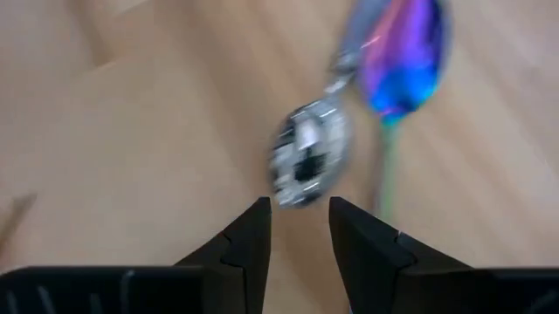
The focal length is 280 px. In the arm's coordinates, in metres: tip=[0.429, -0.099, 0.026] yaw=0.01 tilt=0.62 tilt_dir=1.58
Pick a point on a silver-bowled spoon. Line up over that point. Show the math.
Silver-bowled spoon: pixel (307, 163)
Going straight down, the gripper lands at: (299, 213)
Error right in the image ≈ 0.004 m
Error up in the image ≈ 0.024 m
Image right, in the arm's axes = (cos(yaw), sin(yaw)) = (cos(0.01), sin(0.01)) = (1.000, 0.010)
Image up, in the arm's axes = (-sin(yaw), cos(yaw)) = (-0.010, 1.000)
Move = error right × image right + error up × image up = 0.004 × (1.000, 0.010) + 0.024 × (-0.010, 1.000) = (0.004, 0.024) m
Goal = tip + move = (0.429, -0.099) + (0.004, 0.024) = (0.433, -0.075) m
Length of the move = √(0.004² + 0.024²) = 0.024 m
Lined up before moving (within 0.02 m)? 0.024 ≥ 0.02, so no
